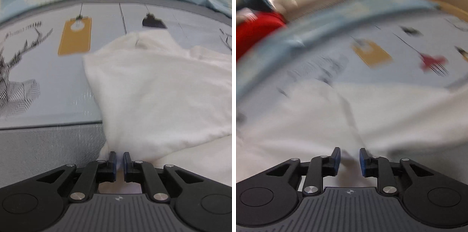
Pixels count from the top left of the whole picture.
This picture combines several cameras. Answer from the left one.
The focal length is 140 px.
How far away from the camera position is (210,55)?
23.8cm

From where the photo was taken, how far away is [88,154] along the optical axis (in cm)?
17.4

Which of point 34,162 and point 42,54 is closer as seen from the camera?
point 34,162

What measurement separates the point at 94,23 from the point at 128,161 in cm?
27.5

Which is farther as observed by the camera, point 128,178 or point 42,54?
point 42,54

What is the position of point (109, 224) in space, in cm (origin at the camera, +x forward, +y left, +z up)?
(4.2, 0.3, -4.1)

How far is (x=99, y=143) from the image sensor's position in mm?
179

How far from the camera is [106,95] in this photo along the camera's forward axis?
17.4cm

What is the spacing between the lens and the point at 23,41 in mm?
238

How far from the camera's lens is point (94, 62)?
19.5 cm

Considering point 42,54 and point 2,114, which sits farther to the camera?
point 42,54

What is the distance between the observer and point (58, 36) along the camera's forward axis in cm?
23.9

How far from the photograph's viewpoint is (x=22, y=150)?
0.562 feet

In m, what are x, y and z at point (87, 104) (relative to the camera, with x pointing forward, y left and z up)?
(0.195, 0.040, 0.016)

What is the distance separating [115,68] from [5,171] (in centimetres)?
23.0

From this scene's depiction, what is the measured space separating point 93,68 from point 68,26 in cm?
15.7

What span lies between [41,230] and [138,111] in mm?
153
